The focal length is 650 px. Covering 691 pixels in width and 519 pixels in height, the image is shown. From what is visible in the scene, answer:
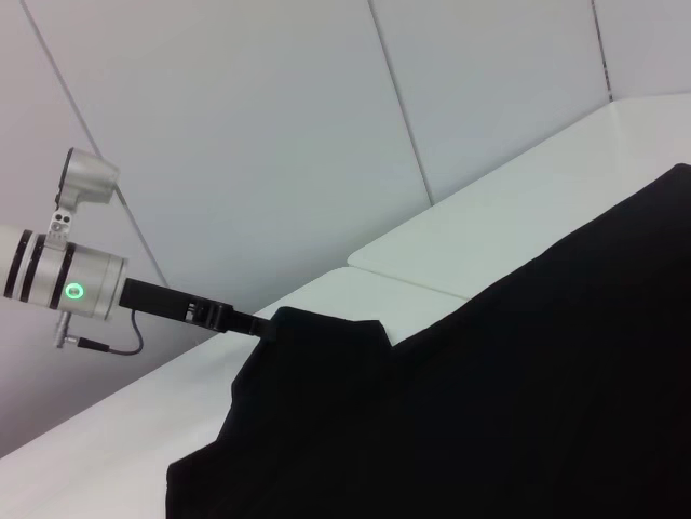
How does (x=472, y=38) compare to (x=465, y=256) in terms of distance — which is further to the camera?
(x=472, y=38)

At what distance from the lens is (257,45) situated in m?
0.796

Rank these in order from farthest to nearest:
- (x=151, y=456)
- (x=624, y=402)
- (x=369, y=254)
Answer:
1. (x=369, y=254)
2. (x=151, y=456)
3. (x=624, y=402)

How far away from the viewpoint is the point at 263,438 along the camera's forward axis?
0.545m

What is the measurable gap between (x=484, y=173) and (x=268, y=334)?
0.489 m

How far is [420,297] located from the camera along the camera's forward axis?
70.0 centimetres

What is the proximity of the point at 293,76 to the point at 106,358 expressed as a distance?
0.418 meters

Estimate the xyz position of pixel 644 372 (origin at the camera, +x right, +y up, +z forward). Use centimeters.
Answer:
(20.6, -7.8, 46.5)

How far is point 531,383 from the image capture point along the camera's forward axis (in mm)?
493

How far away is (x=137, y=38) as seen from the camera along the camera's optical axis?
73.4 cm

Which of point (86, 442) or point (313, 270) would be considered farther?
point (313, 270)

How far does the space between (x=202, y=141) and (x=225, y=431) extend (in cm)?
37.2

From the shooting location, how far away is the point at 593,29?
1.030 m

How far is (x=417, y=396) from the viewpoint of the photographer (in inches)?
20.73

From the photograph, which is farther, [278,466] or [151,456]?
[151,456]

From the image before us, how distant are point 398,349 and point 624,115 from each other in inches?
24.41

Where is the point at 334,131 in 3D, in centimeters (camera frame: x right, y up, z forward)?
(-2.4, 17.3, 86.8)

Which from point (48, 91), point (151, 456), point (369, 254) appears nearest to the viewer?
point (151, 456)

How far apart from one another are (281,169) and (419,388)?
0.410m

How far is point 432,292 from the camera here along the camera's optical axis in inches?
27.61

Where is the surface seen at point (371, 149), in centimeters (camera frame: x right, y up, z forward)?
(2.7, 15.4, 89.9)

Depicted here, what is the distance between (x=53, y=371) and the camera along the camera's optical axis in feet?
2.556

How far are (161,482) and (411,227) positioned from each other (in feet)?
1.585
